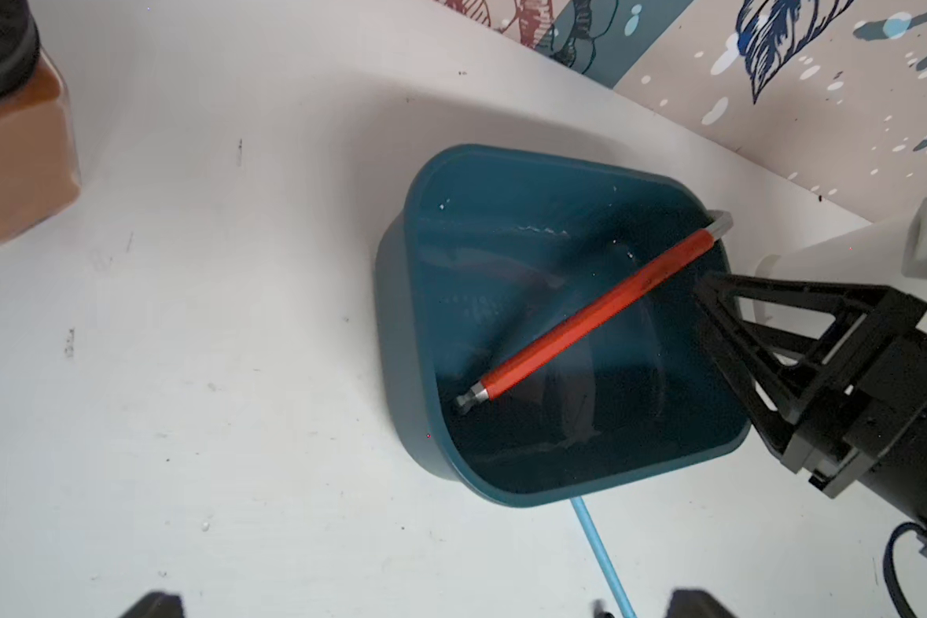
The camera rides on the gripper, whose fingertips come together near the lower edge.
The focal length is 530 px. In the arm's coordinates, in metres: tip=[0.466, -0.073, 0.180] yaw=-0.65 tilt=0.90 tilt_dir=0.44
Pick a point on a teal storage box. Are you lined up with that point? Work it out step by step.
Teal storage box: at (518, 232)
Where the gripper would land if it went straight down: (236, 538)
Gap right in the picture: about 0.161 m
Gap up in the picture: about 0.171 m
Picture right, in the arm's axes = (cos(yaw), sin(yaw)) = (cos(-0.65), sin(-0.65)) = (0.796, -0.605)
Picture up, in the arm's axes = (-sin(yaw), cos(yaw)) = (0.605, 0.796)
Move = gap right * picture right + gap up * picture up = 0.161 * (0.796, -0.605) + 0.171 * (0.605, 0.796) = (0.232, 0.039) m
New position = tip + move = (0.466, -0.073) + (0.232, 0.039) = (0.698, -0.034) m
Distance to move = sqrt(0.232^2 + 0.039^2) = 0.235 m
Lined up (within 0.02 m)? 0.235 >= 0.02, so no
